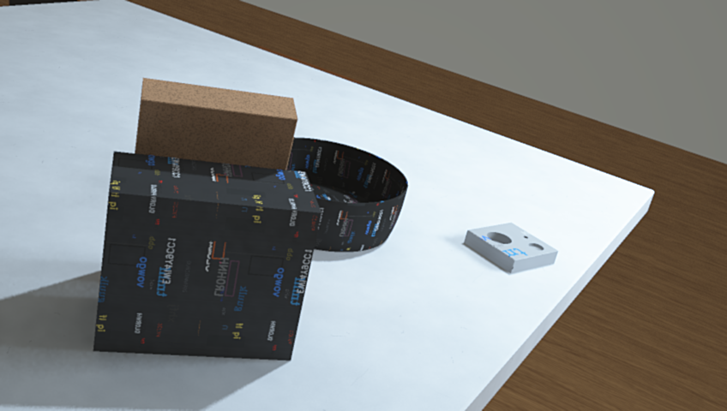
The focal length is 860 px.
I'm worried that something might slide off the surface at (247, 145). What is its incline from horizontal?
79°
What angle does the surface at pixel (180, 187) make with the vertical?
90°
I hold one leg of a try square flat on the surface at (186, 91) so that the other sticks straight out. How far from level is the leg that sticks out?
79°
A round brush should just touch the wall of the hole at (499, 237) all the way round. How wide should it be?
1 inch
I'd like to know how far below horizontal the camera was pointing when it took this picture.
23°
